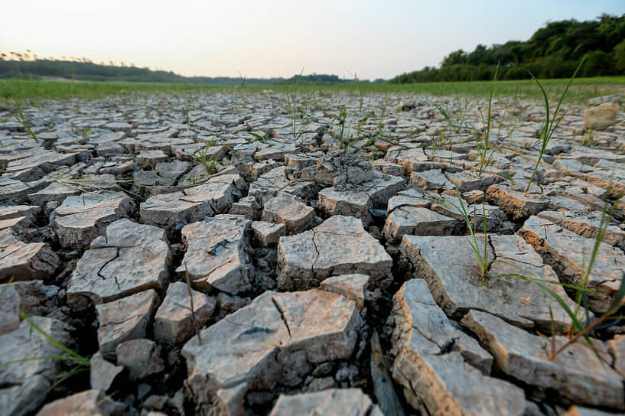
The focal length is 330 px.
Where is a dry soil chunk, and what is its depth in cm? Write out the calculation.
Pixel: (488, 291)
Edges: (399, 248), (572, 307)
Span in pixels = sqrt((572 - 399)^2 + (307 - 248)^2) = 183 px
Physical span ≈ 20.2 cm
Depth = focal length * physical span / span in pixels = 330 * 20.2 / 183 = 36.4 cm
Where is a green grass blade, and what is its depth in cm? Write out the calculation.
Pixel: (55, 342)
Edges: (20, 315), (88, 365)
Span in pixels = sqrt((88 - 20)^2 + (365 - 315)^2) = 84 px
Physical span ≈ 7.1 cm
Depth = focal length * physical span / span in pixels = 330 * 7.1 / 84 = 27.9 cm
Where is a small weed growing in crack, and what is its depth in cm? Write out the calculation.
Pixel: (581, 294)
Edges: (554, 359), (610, 186)
Span in pixels = sqrt((610 - 554)^2 + (359 - 186)^2) = 182 px
Physical span ≈ 14.9 cm
Depth = focal length * physical span / span in pixels = 330 * 14.9 / 182 = 27.0 cm
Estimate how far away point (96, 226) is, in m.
0.466
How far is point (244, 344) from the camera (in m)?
0.300
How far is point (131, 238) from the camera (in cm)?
44.4
